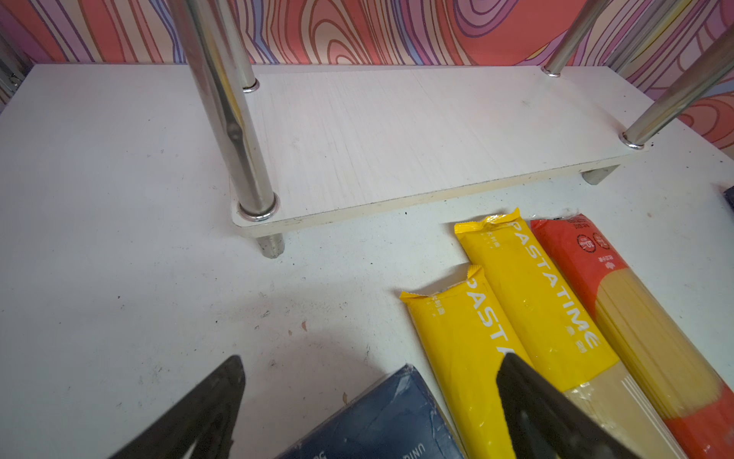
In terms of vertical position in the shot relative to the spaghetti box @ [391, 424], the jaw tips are further up.
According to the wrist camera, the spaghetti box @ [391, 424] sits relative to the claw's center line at 6.0cm down.
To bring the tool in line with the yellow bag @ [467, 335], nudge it right.
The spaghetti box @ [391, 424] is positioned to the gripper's right.
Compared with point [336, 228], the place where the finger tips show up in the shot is lower.
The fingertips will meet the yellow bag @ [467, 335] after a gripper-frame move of 8.3cm right, 8.4cm down and 8.9cm forward.
